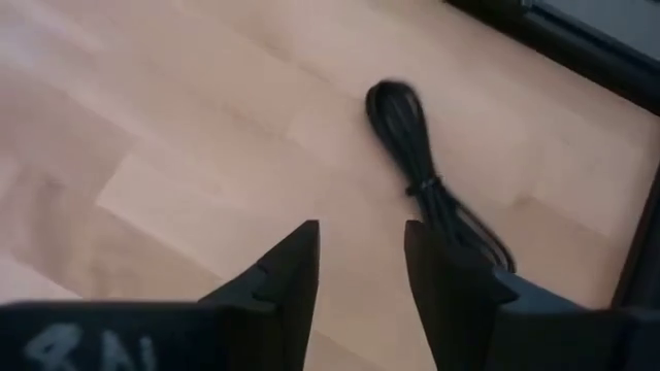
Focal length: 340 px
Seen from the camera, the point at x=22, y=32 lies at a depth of 21.2 centimeters.
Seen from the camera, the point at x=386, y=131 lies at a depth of 20.8 centimeters.
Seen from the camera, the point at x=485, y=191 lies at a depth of 21.8 centimeters.
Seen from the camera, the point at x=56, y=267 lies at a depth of 18.9 centimeters.
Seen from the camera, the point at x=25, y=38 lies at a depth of 21.1 centimeters.
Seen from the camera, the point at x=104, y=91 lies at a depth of 21.0 centimeters.
